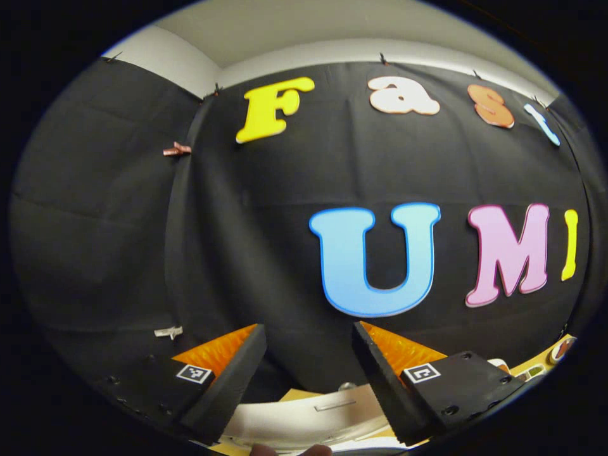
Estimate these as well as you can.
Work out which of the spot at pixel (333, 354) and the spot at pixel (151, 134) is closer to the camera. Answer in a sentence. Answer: In the depth comparison of the spot at pixel (333, 354) and the spot at pixel (151, 134), the closer one is the spot at pixel (333, 354).
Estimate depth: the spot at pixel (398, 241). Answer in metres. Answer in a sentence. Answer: The camera is separated from the spot at pixel (398, 241) by 0.448 m.
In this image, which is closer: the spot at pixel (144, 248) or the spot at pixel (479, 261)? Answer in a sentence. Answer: Of the spot at pixel (479, 261) and the spot at pixel (144, 248), the one nearer the lens is the spot at pixel (479, 261).
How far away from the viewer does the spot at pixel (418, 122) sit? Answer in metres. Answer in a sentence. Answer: The image puts the spot at pixel (418, 122) at a depth of 0.451 m.
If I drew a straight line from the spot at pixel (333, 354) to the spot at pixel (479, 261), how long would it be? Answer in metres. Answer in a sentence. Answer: A string stretched from the spot at pixel (333, 354) to the spot at pixel (479, 261) would measure 0.478 m.
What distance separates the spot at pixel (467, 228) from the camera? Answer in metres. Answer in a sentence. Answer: The camera depth at the spot at pixel (467, 228) is 0.387 m.
